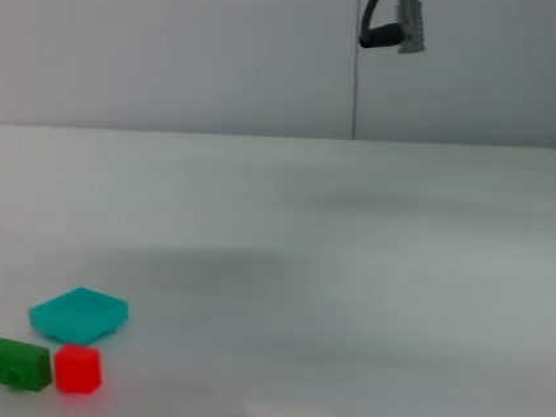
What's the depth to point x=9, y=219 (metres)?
0.517m
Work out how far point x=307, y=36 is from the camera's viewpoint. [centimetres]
74.6cm
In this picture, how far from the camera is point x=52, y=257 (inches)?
17.9in
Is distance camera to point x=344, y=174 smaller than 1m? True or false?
true
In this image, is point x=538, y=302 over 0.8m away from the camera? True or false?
false
